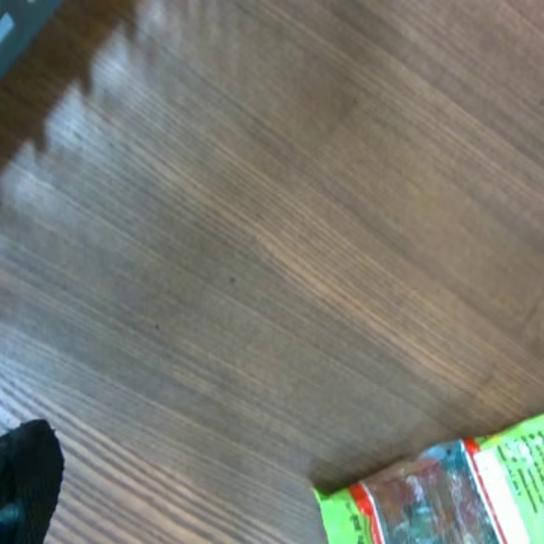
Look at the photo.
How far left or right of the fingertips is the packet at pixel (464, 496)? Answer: Centering the tool tip on the packet at pixel (464, 496) calls for a sideways translation of 8.7 centimeters to the right.
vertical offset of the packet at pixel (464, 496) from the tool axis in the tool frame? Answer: The gripper's vertical error to the packet at pixel (464, 496), expressed in its own frame, is 15.6 centimeters down.
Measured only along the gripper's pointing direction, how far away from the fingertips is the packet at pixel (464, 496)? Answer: The remaining forward travel before the fingers are even with the packet at pixel (464, 496) is 11.7 centimeters.
